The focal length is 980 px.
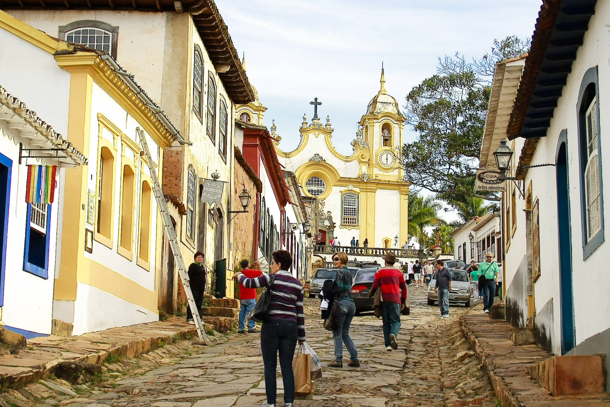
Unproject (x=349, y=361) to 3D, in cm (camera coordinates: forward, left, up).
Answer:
(1335, -60, -213)

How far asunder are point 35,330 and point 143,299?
466 centimetres

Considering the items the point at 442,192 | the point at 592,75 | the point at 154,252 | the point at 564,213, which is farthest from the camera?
the point at 442,192

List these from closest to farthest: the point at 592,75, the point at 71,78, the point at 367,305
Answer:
the point at 592,75 < the point at 71,78 < the point at 367,305

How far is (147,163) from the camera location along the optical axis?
18.7 m

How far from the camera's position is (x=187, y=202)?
2158cm

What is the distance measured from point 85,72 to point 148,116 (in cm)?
324

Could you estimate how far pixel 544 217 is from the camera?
44.4 feet

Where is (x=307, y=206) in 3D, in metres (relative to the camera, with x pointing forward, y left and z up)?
(60.51, -0.13, -0.18)

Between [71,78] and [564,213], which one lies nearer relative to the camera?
[564,213]

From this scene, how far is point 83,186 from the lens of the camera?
14793mm

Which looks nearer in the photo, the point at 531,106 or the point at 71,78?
the point at 531,106

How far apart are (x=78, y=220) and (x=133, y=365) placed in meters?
2.82

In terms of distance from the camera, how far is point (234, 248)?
2899 cm

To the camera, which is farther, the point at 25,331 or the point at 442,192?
the point at 442,192

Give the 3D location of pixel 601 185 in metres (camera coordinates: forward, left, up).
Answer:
(8.98, -2.72, 0.16)

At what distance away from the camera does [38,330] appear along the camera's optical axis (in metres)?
13.7

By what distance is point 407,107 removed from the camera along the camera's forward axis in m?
44.2

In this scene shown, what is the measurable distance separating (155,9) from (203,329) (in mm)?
7633

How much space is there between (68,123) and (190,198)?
7.03 m

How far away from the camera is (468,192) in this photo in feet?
140

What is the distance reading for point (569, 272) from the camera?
11652mm

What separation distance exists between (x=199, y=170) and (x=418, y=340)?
23.1 ft
